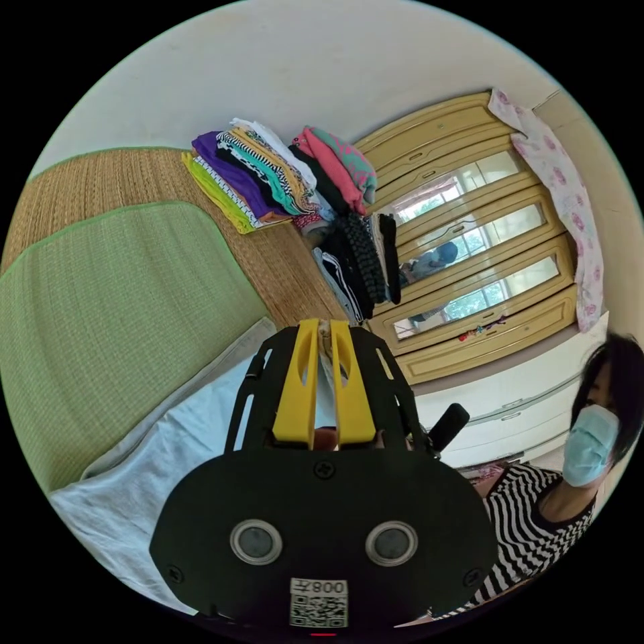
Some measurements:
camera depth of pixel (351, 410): 7.1 centimeters.
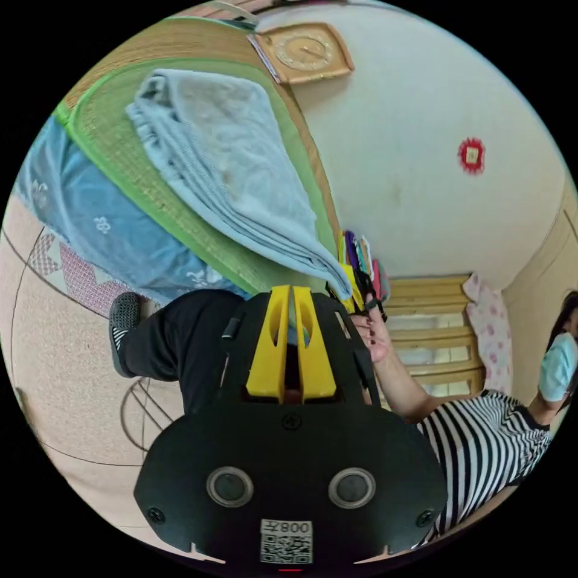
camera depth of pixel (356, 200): 137.2 centimeters.
